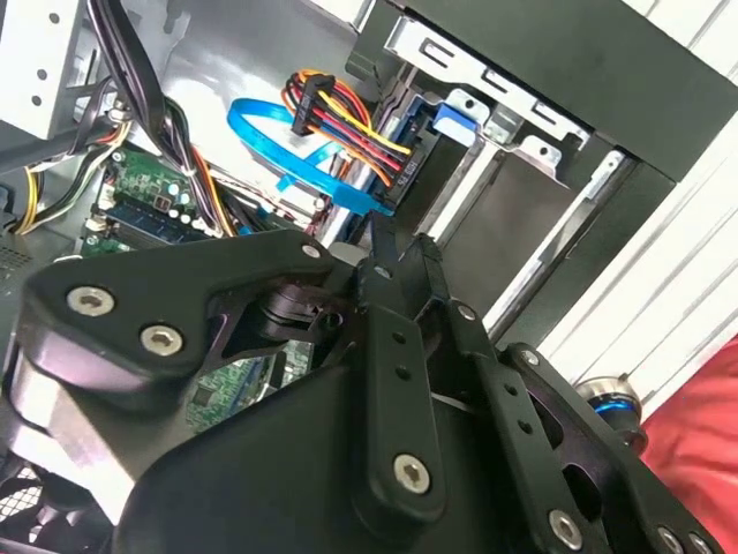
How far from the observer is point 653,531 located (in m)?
0.08

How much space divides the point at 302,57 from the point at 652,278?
0.34 meters

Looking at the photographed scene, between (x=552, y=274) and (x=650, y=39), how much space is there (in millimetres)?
89

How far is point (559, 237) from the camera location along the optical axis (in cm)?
18.8

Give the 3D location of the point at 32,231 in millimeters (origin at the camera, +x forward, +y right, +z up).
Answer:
(343, -253, 33)

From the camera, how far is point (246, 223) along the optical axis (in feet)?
0.96

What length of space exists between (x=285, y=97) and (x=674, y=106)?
150 mm

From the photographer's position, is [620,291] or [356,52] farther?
[620,291]

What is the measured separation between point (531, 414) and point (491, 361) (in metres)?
0.02

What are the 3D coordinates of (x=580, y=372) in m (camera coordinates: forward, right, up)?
(0.434, 0.204, -0.093)

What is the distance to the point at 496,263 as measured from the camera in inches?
10.13

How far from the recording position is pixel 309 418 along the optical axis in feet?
0.24

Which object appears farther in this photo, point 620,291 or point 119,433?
point 620,291

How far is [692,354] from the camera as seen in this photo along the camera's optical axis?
42.8cm

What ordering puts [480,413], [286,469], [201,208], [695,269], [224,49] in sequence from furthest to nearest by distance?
[695,269]
[224,49]
[201,208]
[480,413]
[286,469]

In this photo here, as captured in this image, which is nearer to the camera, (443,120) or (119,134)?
(443,120)

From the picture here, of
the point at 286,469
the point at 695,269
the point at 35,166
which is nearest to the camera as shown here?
the point at 286,469

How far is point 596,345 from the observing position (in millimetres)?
421

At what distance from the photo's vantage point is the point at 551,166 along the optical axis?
18.5cm

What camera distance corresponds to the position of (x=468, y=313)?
126 millimetres

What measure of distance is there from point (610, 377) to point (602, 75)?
14.13 inches

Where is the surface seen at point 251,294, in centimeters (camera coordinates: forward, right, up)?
(9.4, -2.4, -0.4)
